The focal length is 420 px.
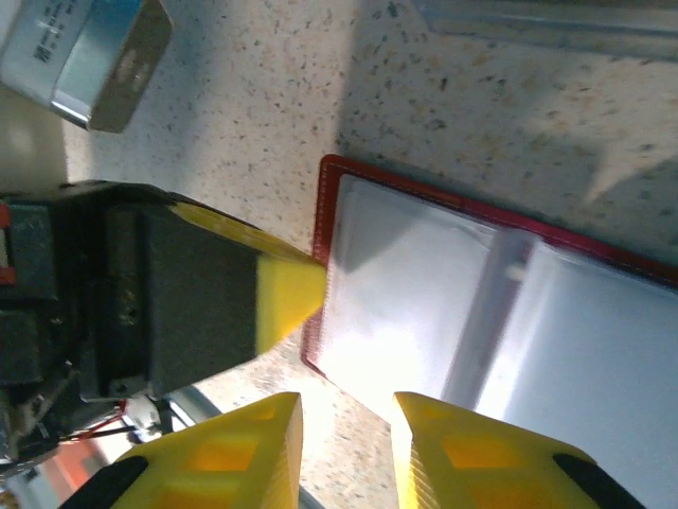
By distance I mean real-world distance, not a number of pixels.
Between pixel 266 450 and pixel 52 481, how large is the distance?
80.2cm

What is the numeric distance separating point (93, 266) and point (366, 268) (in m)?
0.094

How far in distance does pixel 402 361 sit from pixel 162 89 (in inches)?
7.64

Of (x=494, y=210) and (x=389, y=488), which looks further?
(x=389, y=488)

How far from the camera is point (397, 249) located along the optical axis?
15.2 cm

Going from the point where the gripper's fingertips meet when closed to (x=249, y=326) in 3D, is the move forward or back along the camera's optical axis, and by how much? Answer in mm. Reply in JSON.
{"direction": "forward", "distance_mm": 41}

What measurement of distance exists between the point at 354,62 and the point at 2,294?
12.4cm

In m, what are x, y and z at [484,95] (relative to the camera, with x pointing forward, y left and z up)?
(0.119, -0.042, 0.047)

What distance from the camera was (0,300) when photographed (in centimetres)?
9.8

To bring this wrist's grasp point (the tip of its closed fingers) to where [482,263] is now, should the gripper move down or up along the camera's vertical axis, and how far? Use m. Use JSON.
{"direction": "up", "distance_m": 0.033}

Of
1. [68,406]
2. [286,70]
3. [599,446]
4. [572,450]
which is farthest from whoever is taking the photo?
[68,406]

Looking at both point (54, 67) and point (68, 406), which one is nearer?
point (54, 67)

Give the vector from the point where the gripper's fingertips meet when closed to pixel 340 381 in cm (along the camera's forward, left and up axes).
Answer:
(9.9, 0.1, -2.2)

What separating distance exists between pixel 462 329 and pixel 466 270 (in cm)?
2.0

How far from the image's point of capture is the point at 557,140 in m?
0.110

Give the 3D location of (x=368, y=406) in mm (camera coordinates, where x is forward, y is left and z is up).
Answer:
(187, -12, -67)

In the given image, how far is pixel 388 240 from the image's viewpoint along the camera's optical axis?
0.152 m

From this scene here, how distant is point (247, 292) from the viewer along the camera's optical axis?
0.430ft

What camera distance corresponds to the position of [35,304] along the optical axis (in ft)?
0.326

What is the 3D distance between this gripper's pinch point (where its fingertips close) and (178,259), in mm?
67

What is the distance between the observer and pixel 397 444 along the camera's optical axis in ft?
0.277

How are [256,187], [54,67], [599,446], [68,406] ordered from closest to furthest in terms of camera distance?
[54,67], [599,446], [256,187], [68,406]

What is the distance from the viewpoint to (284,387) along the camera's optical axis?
0.232 metres

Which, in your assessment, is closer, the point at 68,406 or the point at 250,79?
the point at 250,79

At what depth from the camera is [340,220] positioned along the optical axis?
0.164 metres

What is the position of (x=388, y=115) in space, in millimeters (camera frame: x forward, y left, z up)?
(142, -16, 49)

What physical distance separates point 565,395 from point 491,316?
33 millimetres
